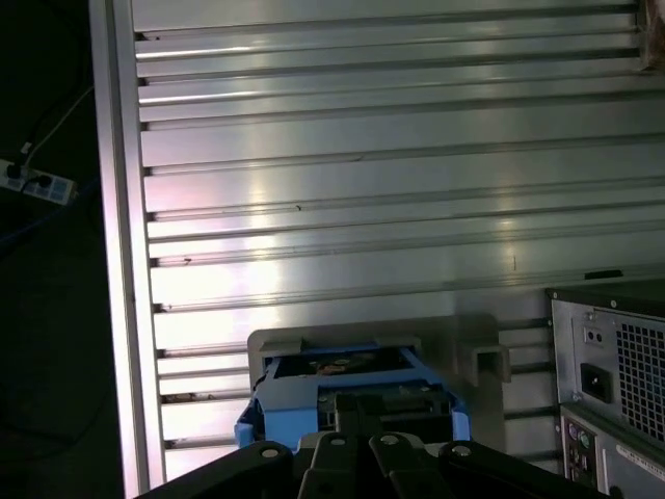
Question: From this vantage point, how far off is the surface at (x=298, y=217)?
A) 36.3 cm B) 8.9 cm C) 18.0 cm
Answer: A)

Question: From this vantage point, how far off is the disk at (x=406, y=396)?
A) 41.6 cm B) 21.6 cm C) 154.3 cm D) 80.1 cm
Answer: B)

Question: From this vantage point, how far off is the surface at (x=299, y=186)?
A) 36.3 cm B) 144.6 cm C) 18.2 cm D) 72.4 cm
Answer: A)

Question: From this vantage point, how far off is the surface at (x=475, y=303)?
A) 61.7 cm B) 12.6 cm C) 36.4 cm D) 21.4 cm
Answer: C)

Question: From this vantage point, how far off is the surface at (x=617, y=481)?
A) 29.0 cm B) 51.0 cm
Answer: A)

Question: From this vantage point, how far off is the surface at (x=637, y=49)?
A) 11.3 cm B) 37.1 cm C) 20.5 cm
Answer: B)

